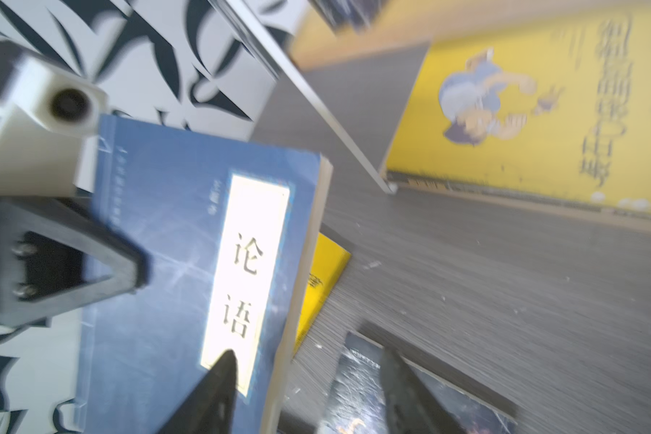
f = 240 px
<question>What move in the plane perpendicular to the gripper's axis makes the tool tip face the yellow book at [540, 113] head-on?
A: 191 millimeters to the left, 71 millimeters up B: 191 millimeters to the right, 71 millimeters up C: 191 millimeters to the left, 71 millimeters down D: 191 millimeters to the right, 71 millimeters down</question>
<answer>B</answer>
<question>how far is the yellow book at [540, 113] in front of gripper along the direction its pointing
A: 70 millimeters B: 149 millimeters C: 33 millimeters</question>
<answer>B</answer>
